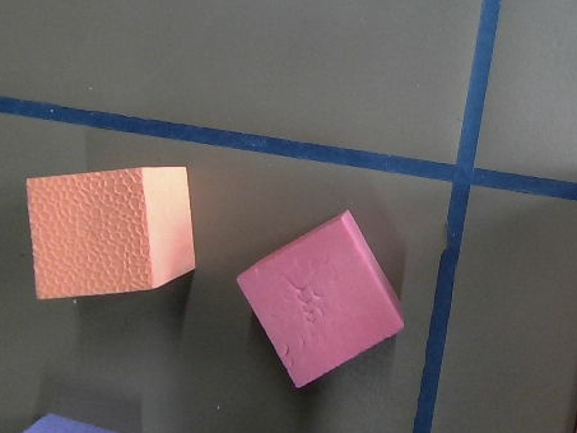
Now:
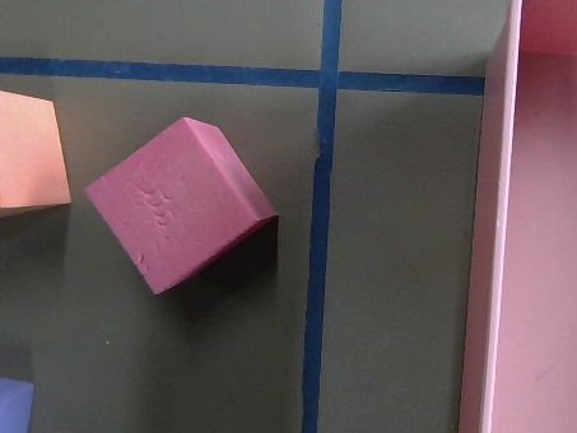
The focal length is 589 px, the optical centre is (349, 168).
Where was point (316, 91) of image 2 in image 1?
[449, 184]
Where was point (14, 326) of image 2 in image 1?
[127, 383]
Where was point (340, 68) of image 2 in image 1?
[476, 164]
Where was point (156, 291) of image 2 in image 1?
[297, 384]
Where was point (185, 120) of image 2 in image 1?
[342, 220]
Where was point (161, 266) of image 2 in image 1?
[305, 361]
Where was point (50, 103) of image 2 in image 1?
[184, 171]
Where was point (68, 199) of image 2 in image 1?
[193, 265]
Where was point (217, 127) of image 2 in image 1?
[349, 212]
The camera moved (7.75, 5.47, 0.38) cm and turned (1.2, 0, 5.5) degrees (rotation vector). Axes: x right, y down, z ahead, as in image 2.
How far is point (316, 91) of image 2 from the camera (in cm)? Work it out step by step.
Match in image 1: (449, 184)
Lens distortion: small
With the camera's turn undone = (449, 184) rotated by (-1.2, 0, -5.5) degrees = (451, 187)
Parallax in x = 451 − 316 = 135 px
Pixels from centre = 451 − 349 = 102 px
Depth = (focal length × move right − pixels from centre × move ahead) ÷ parallax = (589 × 7.75 − 102 × 0.38) ÷ 135 = (4564.75 − 38.76) ÷ 135 = 4525.99 ÷ 135 = 33.5 cm
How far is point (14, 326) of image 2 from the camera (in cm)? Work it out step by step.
Match in image 1: (127, 383)
Lens distortion: small
With the camera's turn undone = (127, 383) rotated by (-1.2, 0, -5.5) degrees = (148, 418)
Parallax in x = 148 − 14 = 134 px
Pixels from centre = 148 − 349 = -201 px
Depth = (focal length × move right − pixels from centre × move ahead) ÷ parallax = (589 × 7.75 − (-201) × 0.38) ÷ 134 = (4564.75 − (-76.38)) ÷ 134 = 4641.13 ÷ 134 = 34.6 cm
